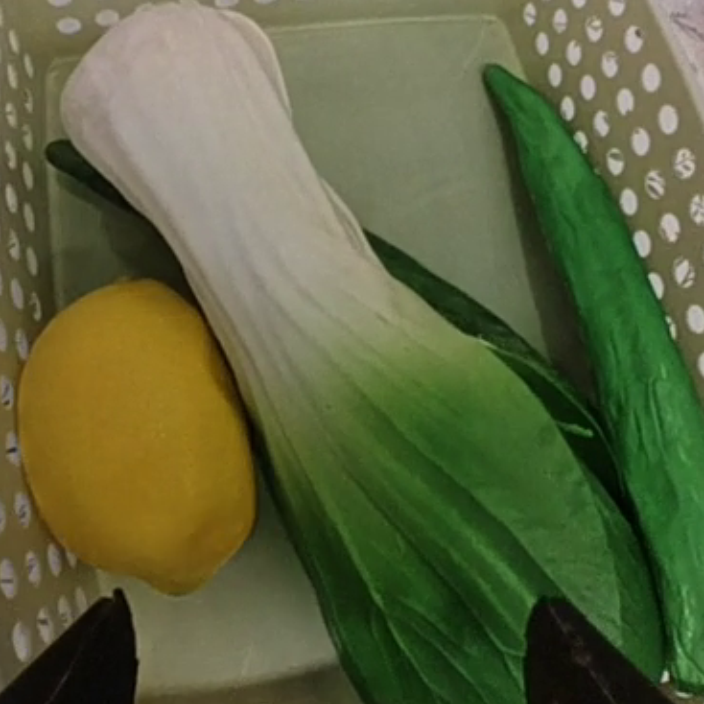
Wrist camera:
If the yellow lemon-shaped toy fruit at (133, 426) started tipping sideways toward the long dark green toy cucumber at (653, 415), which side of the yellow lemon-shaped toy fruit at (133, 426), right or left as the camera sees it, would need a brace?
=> right
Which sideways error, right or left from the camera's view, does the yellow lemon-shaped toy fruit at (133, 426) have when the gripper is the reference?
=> left
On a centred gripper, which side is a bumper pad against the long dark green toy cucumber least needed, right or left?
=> left
